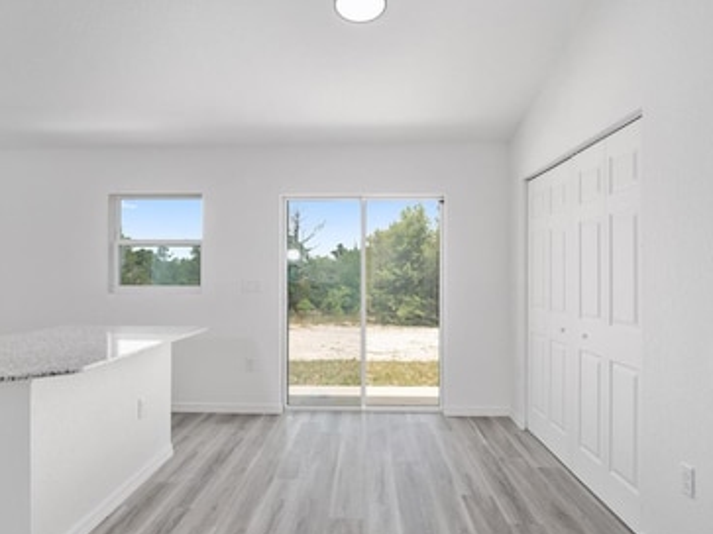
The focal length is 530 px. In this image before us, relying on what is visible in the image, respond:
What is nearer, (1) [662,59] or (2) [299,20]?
(1) [662,59]

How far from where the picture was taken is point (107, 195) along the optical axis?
16.3 feet

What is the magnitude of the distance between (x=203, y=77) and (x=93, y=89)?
0.88 metres

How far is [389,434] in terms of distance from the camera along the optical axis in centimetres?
414

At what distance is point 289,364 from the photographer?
16.3ft

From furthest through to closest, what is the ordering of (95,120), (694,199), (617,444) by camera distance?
(95,120) → (617,444) → (694,199)

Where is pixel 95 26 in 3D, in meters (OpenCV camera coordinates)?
(-1.61, -1.47, 3.25)

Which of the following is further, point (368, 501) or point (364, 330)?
point (364, 330)

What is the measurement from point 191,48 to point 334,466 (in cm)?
292

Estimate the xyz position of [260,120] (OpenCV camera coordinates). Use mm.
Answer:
(-805, -1207, 4402)

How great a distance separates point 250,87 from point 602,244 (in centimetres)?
263

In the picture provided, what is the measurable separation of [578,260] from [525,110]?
1.48 meters

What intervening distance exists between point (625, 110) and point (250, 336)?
350 cm

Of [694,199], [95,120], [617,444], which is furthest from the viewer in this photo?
[95,120]

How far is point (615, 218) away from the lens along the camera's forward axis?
115 inches

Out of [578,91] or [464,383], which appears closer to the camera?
[578,91]

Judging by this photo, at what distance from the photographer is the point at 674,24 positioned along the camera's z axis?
2288 mm

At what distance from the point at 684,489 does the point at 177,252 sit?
14.2ft

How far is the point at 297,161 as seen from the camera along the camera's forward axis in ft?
16.2

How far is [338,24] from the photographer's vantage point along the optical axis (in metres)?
3.25

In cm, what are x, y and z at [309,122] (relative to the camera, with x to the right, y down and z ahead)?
(-40, -120, 444)

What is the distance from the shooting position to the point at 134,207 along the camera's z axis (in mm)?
5047

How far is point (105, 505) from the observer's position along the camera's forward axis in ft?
8.68
